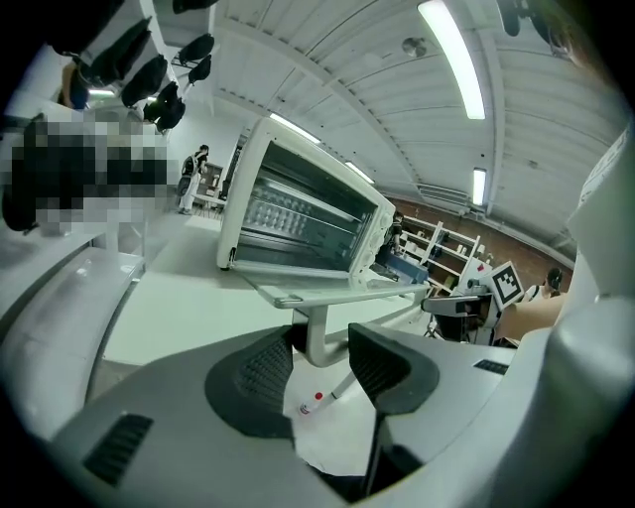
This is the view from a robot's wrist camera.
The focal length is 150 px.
1. Estimate, in the real 3D scene, the distance from the point at <242, 185> to the point at <303, 271>.
21.6 centimetres
2. Taking the point at <278, 182> as the closer one, how much farther is the point at <407, 232>?
356.1 centimetres
3. Please tell me the depth of the point at <432, 185> as seen from the camera.
317.4 centimetres
